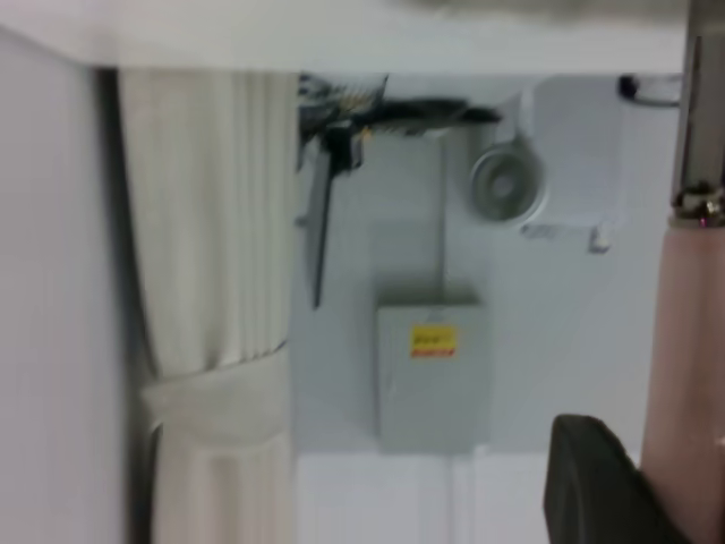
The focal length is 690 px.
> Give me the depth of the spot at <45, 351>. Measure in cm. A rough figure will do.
Depth: 56cm.
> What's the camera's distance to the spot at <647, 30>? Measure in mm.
It's roughly 466mm from the lens.
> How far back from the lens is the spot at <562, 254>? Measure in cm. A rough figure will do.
Around 297cm.
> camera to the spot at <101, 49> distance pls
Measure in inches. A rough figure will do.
Somewhere near 22in.
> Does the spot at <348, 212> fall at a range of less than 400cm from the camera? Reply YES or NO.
YES
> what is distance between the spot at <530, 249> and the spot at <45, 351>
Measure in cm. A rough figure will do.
About 262cm apart.
